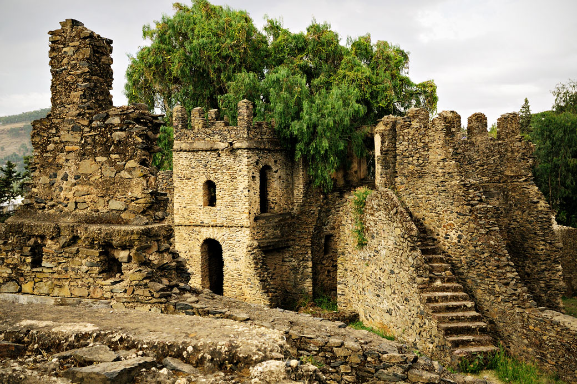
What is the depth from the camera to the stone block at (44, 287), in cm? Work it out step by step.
Edge pixels: (34, 287), (53, 287)
Actual span parallel to the image plane ≈ 30.1 cm
Span in pixels = 53 - 34 = 19 px
Focal length ≈ 410 px
Distance = focal length · actual span / span in pixels = 410 · 30.1 / 19 = 649.5 cm
